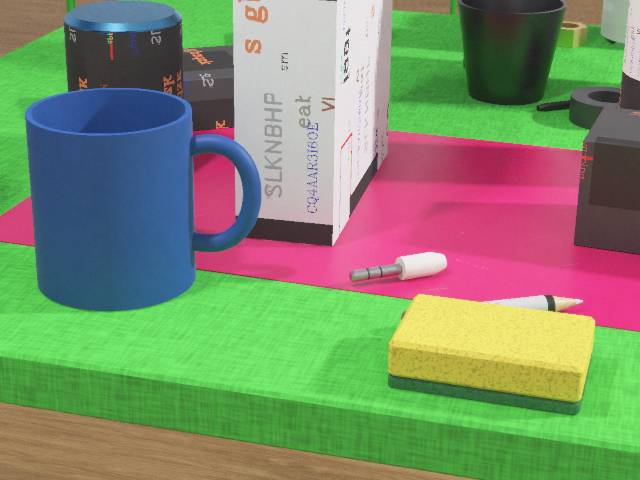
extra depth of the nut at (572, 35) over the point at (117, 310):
53.0 centimeters
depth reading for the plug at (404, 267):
71.8 centimeters
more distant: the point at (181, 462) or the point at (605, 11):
The point at (181, 462)
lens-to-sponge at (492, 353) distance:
59.3 centimeters
